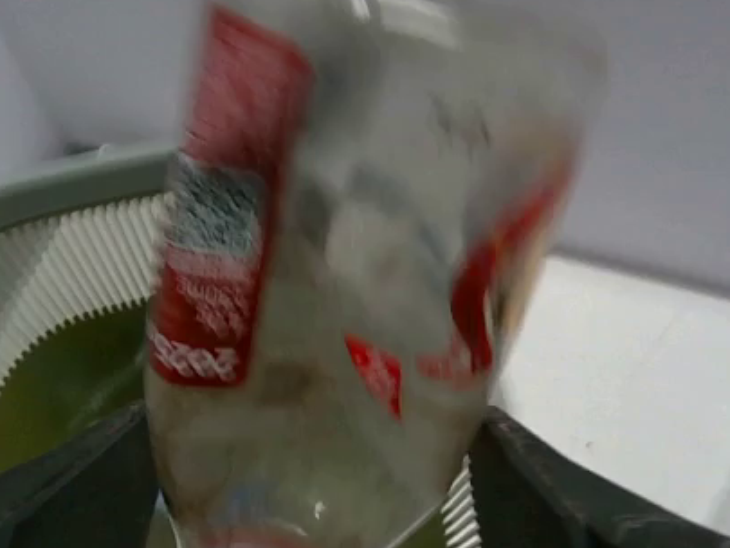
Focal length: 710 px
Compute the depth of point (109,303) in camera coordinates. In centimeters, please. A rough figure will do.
It's about 38 centimeters away.
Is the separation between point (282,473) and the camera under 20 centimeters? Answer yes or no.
yes
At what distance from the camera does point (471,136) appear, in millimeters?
Its depth is about 128 millimeters.
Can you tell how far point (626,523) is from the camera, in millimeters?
82 millimeters from the camera.
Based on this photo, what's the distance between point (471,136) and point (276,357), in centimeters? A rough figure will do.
It's about 5 centimeters.
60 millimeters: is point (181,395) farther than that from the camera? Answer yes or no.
yes
